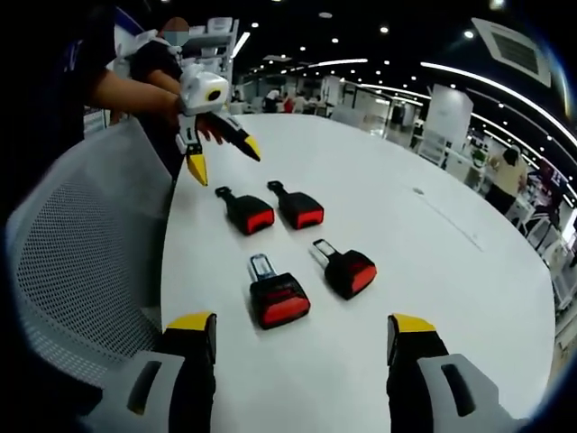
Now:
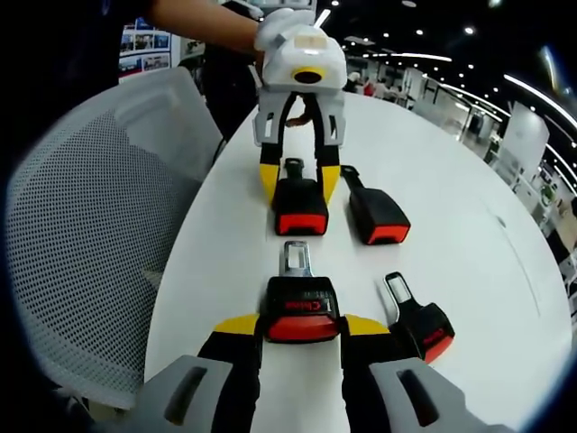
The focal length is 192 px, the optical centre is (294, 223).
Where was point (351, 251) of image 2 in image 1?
[287, 236]
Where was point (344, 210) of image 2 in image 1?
[277, 212]
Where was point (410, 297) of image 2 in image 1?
[334, 251]
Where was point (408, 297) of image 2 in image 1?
[333, 251]
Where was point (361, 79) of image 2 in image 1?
[281, 96]
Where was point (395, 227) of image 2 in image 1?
[313, 212]
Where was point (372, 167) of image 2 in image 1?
[293, 177]
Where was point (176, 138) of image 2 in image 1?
[139, 181]
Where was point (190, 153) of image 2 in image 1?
[151, 193]
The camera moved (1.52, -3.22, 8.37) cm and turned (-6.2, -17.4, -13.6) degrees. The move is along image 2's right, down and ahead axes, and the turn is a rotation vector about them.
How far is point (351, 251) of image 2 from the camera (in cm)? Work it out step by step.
In image 1: (287, 236)
Lens distortion: small
Without the rotation = (287, 236) rotated by (6.2, 17.4, 13.6) degrees = (346, 220)
Disparity in y = 220 - 251 = -31 px
Pixels from centre = 220 - 223 = -3 px
Depth = (focal length · move down - pixels from centre · move ahead) / disparity = (192 · (-3.22) - (-3) · 8.37) / (-31) = (-618.24 - (-25.11)) / (-31) = -593.13 / (-31) = 19.1 cm
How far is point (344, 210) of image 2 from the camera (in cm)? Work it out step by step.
In image 1: (277, 212)
Lens distortion: small
Without the rotation = (277, 212) rotated by (6.2, 17.4, 13.6) degrees = (341, 194)
Disparity in y = 194 - 210 = -16 px
Pixels from centre = 194 - 223 = -29 px
Depth = (focal length · move down - pixels from centre · move ahead) / disparity = (192 · (-3.22) - (-29) · 8.37) / (-16) = (-618.24 - (-242.73)) / (-16) = -375.51 / (-16) = 23.5 cm
